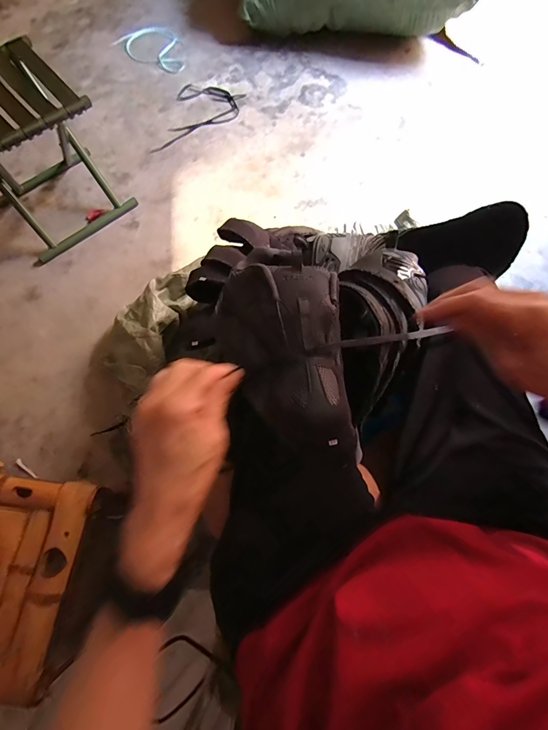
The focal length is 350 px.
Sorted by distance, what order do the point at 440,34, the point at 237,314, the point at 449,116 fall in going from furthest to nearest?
the point at 440,34
the point at 449,116
the point at 237,314

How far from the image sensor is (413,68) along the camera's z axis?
1.249 meters

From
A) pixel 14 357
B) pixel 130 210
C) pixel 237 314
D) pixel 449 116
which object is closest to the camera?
pixel 237 314

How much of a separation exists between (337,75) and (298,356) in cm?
129.7

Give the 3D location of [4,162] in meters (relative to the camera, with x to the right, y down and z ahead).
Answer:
(-0.785, -0.591, 1.026)

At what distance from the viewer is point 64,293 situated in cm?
92.2

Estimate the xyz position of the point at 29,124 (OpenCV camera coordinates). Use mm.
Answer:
(-485, -477, 699)

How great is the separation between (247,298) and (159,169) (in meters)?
0.919

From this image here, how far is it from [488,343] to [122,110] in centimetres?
134.1

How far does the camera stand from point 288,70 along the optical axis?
1.210m

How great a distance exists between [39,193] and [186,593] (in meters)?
1.103

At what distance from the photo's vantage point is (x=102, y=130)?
3.673ft

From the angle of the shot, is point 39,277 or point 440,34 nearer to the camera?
point 39,277

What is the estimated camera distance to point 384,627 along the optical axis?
0.816 ft

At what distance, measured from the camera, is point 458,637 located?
23.9 cm

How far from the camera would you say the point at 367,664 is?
237 millimetres

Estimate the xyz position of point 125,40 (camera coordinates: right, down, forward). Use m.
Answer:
(-0.514, -1.124, 1.221)

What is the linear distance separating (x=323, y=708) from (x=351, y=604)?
6.3 cm

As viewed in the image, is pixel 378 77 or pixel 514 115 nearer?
pixel 514 115

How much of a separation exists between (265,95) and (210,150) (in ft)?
1.006

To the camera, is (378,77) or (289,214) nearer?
(289,214)

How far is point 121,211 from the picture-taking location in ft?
3.280

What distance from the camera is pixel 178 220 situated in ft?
3.246
